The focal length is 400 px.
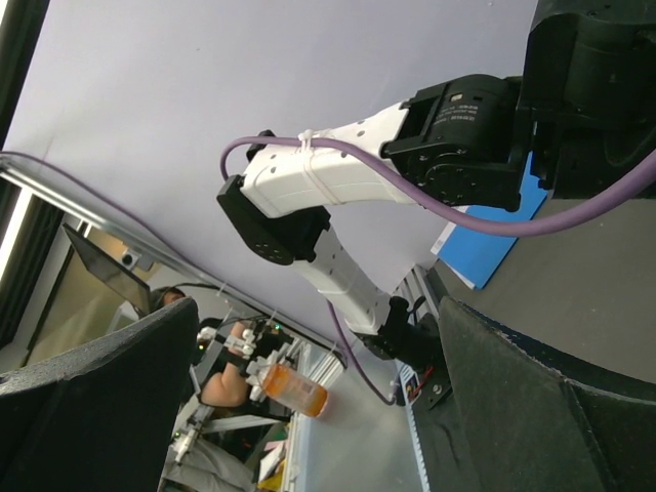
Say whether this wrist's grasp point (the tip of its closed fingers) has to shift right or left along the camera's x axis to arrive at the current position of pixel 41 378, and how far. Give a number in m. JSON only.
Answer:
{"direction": "left", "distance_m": 0.050}

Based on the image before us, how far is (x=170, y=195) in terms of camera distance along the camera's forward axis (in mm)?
914

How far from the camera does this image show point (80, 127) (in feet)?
2.846

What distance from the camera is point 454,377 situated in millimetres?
130

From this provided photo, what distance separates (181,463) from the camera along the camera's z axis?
8.660 feet

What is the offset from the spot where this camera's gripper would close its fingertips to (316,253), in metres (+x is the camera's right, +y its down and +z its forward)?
(-0.010, -0.015, 0.329)

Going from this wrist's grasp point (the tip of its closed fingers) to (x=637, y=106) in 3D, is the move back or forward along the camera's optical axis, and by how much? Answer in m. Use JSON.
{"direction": "forward", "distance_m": 0.033}

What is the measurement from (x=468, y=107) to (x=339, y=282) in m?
0.317

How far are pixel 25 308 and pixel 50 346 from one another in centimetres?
51.3

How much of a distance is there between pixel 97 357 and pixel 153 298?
789 mm

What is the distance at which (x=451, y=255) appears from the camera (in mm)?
787

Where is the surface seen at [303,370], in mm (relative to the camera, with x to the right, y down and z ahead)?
(-76, 386, 1279)

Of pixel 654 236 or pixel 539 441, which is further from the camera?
pixel 654 236

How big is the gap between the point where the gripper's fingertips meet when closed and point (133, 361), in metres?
0.068

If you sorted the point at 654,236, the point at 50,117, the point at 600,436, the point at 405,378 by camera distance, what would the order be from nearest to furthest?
the point at 600,436 → the point at 654,236 → the point at 405,378 → the point at 50,117

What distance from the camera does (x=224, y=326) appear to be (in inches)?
38.03

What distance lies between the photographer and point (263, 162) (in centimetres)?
38.5

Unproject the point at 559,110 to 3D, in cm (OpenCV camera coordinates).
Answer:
(12.0, -7.2, 20.6)

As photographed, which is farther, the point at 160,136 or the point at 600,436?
the point at 160,136

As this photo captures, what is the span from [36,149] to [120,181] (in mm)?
195

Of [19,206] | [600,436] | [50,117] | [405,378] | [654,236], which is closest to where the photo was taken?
[600,436]

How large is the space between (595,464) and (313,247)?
41.2 centimetres

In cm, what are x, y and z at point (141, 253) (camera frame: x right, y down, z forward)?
(-43.3, 1.0, 93.1)

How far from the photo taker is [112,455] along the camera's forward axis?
8.8 cm

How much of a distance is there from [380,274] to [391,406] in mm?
340

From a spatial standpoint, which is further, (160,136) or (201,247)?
(201,247)

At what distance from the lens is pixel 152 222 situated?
939 millimetres
